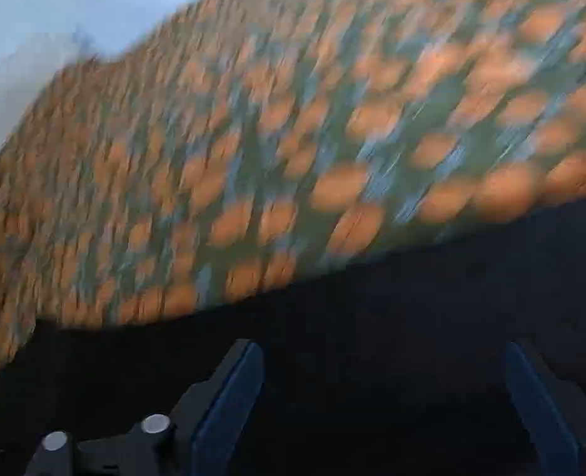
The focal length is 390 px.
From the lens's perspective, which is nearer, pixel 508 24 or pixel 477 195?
pixel 477 195

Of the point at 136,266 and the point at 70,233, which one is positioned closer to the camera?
the point at 136,266

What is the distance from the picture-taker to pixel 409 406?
0.470ft

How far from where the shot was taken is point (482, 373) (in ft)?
0.441

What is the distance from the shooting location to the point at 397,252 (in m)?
0.201

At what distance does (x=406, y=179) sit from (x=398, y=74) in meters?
0.137

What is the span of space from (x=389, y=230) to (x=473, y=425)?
0.121 m

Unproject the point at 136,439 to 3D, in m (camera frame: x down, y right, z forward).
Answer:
(0.040, -0.034, 0.067)

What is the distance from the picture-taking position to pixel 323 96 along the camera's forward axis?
0.351 m

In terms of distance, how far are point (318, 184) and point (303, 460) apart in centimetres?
18.5

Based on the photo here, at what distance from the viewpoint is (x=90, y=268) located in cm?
44.1

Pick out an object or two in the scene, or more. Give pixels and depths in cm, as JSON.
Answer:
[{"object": "cover", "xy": [313, 138], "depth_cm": 31.7}]

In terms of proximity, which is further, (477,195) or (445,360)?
(477,195)

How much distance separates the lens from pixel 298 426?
168 millimetres

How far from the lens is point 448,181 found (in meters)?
0.210

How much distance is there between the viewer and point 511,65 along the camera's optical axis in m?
0.247

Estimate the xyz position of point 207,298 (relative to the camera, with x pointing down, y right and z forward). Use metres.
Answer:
(0.043, -0.062, 0.272)

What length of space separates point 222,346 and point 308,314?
2.52 inches
